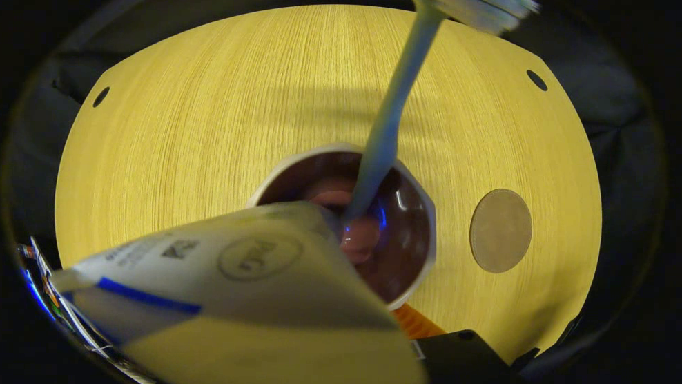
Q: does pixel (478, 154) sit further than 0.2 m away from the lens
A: yes
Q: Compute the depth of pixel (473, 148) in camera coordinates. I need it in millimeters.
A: 296 mm
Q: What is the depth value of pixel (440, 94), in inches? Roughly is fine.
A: 12 in
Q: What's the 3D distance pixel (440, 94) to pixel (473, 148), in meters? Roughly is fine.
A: 0.11 m
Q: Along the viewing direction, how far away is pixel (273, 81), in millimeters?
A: 289 mm
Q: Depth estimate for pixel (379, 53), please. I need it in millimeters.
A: 315 mm
